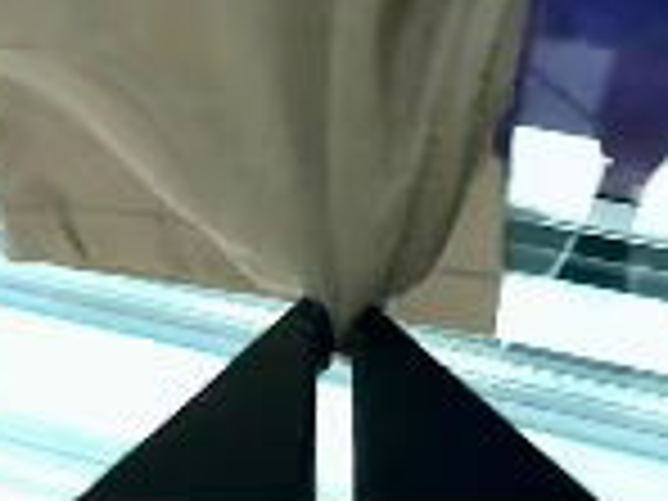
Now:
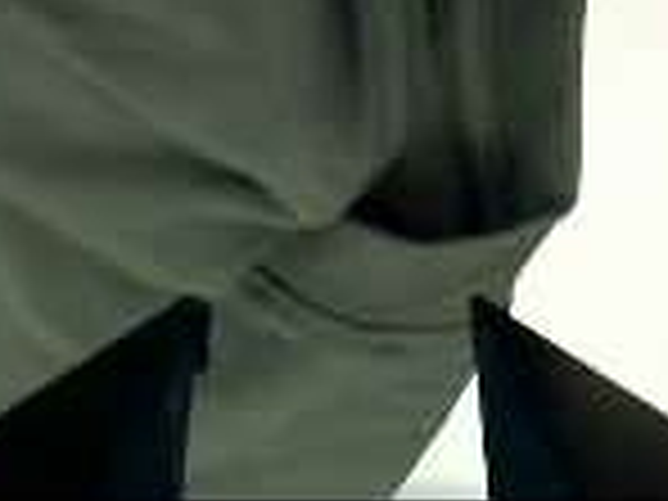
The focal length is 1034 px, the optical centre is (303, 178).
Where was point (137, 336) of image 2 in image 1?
on the gripper
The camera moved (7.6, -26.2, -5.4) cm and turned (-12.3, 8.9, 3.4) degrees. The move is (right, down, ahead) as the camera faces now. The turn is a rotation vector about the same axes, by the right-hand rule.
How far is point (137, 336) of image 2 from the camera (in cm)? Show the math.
In image 1: it moves with the camera, so can't triangulate
Depth by eye ≈ 16.8 cm
